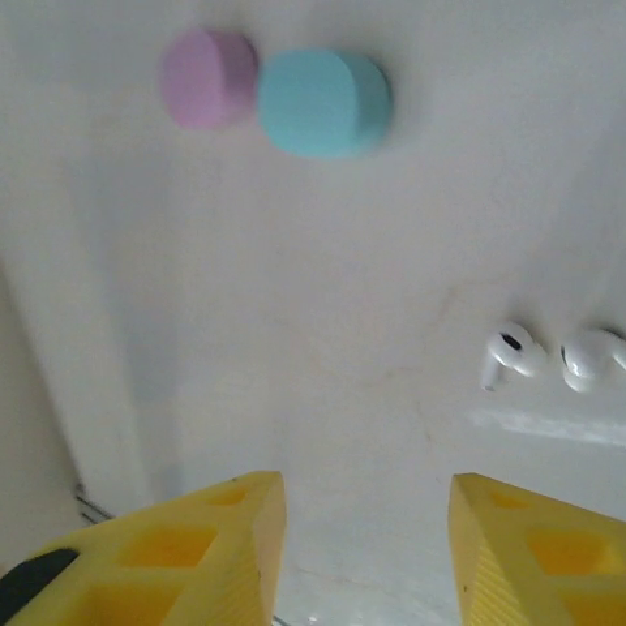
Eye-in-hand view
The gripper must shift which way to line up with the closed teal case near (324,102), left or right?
left
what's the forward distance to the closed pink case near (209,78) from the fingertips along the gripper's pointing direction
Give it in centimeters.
about 19 centimeters
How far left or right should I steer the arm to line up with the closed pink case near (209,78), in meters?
0.07 meters to the left
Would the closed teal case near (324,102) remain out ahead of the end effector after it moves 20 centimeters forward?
nope
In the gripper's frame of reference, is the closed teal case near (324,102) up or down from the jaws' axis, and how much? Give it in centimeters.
6 centimeters up
